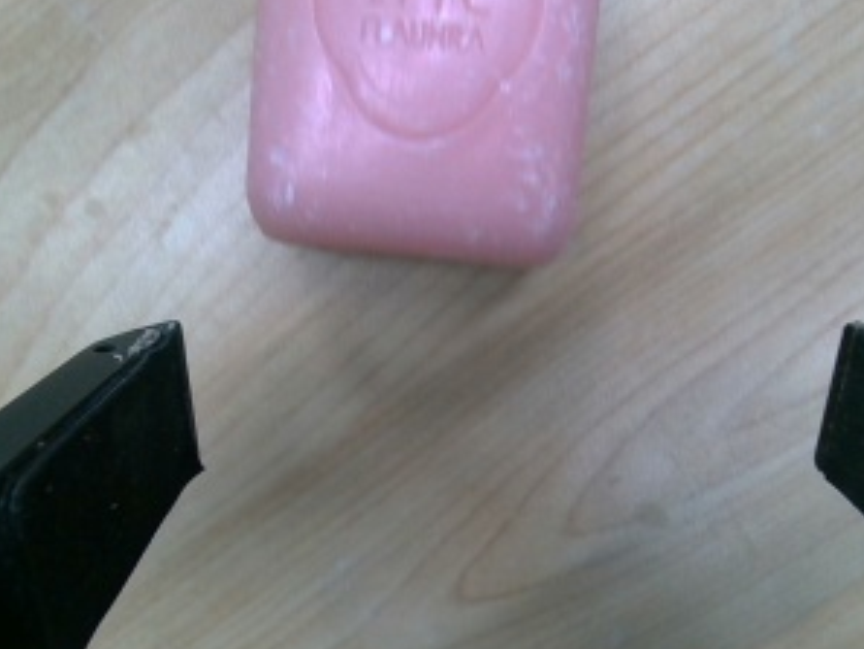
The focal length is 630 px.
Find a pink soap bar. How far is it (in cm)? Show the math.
Position in the image: (420, 100)
Edge pixels: (255, 109), (583, 127)
Size in the image = √((583 − 255)² + (127 − 109)²) = 328 px
Real size ≈ 5.0 cm
Distance = focal length × real size ÷ size in the image = 630 × 5.0 ÷ 328 = 9.6 cm
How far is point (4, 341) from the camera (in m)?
0.128
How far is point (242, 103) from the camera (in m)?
0.121
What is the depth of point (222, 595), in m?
0.138
